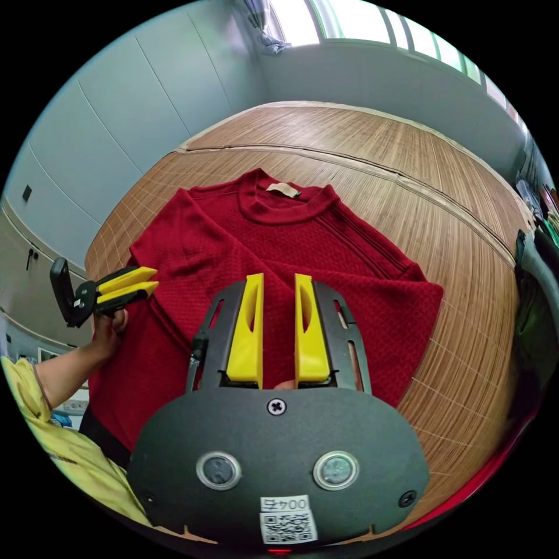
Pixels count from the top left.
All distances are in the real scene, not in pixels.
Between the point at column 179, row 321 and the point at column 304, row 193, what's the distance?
About 327 millimeters

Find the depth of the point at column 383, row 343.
About 171 millimeters

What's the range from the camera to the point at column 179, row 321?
About 224 millimeters

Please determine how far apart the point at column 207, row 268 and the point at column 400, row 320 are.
About 293 millimeters

